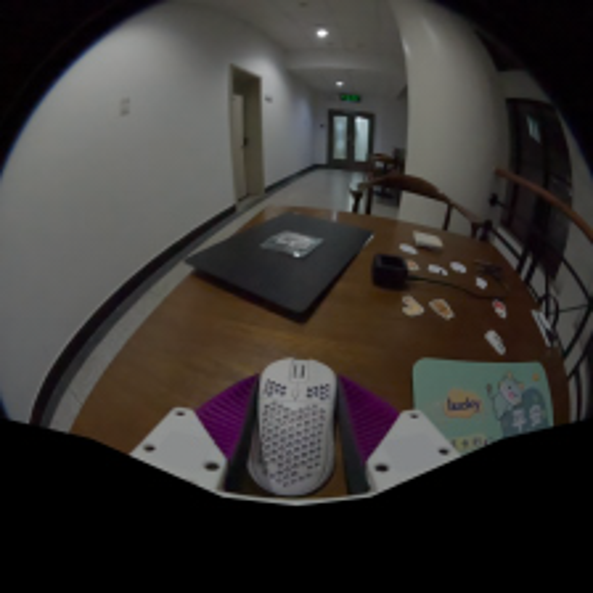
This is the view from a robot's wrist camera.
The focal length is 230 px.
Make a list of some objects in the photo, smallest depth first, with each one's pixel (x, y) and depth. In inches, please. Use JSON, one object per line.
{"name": "small sticker", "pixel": [411, 308], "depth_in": 11.5}
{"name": "small sticker", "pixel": [440, 305], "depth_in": 11.6}
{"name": "black power adapter", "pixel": [390, 271], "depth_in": 12.5}
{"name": "black laptop", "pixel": [287, 263], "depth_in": 14.2}
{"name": "clear plastic packet", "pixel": [297, 244], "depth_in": 16.3}
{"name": "wooden chair", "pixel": [401, 181], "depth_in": 42.2}

